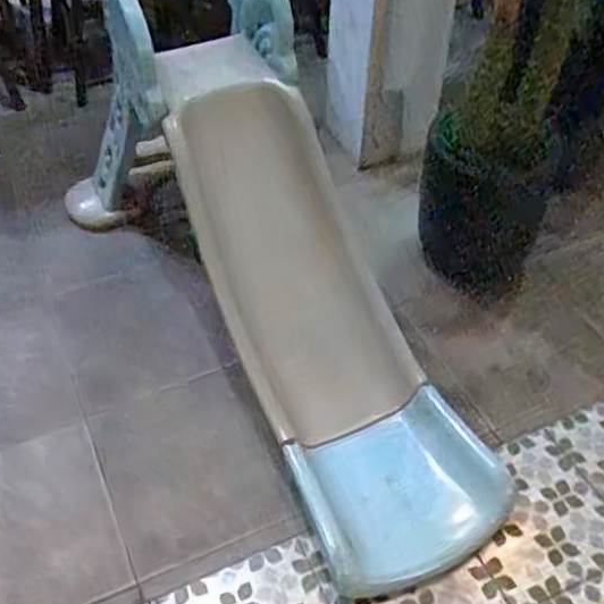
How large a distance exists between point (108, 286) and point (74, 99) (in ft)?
1.823

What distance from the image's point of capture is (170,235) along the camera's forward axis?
2034 mm

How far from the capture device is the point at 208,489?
1572mm

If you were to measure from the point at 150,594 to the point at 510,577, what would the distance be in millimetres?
668

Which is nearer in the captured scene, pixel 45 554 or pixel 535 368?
pixel 45 554

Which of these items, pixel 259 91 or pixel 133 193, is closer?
pixel 259 91

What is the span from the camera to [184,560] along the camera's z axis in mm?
1438

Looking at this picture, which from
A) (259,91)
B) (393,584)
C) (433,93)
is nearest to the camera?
(393,584)

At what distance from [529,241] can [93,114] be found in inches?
50.50

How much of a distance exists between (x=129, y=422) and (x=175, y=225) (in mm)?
565

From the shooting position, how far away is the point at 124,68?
1.736 metres

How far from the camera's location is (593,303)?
2.003 metres

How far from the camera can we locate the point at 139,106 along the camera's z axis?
177.8 cm

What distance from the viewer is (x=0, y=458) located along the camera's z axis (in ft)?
5.106

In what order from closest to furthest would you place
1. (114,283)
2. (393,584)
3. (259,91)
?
(393,584) → (259,91) → (114,283)

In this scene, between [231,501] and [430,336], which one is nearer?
[231,501]

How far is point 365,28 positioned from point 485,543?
53.61 inches

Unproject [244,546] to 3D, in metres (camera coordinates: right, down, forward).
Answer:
(-0.112, 0.472, 1.452)

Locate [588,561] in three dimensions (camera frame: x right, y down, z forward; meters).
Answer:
(0.541, 0.488, 1.452)

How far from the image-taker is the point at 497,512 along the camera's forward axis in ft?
4.938

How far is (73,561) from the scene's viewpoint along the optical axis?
143.5 centimetres

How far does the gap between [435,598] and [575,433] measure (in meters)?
0.487

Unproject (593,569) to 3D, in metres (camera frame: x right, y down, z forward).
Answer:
(0.545, 0.499, 1.442)
